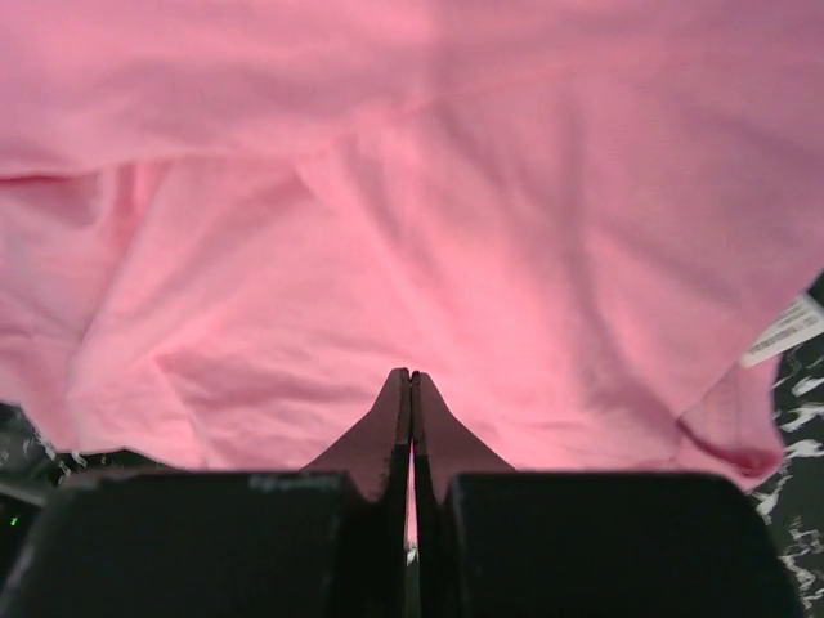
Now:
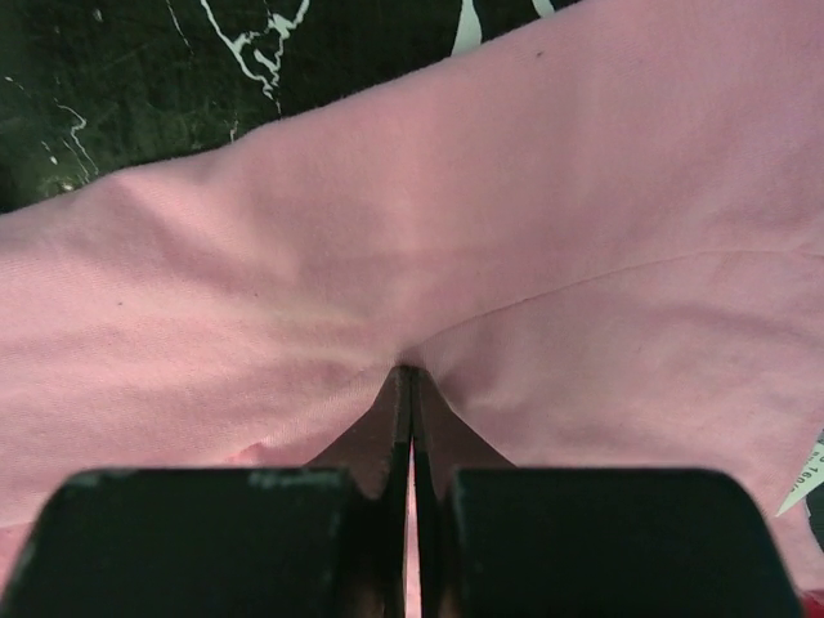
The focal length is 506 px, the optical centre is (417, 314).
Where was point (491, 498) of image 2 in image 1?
on the gripper
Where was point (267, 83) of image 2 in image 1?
out of view
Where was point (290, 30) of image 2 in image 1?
out of view
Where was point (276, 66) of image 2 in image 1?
out of view
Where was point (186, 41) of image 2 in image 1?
out of view
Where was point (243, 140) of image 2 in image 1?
out of view
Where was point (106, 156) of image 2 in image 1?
out of view
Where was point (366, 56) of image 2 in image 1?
out of view
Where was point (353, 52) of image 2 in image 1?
out of view
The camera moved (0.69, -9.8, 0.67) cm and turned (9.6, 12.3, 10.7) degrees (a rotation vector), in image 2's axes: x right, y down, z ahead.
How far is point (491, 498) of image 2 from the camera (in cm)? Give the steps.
Match in image 1: it moves with the camera, so can't triangulate
Estimated depth ≈ 3.3 cm
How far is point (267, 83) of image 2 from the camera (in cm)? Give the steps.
Match in image 1: out of view, so can't triangulate
Estimated depth ≈ 11.8 cm
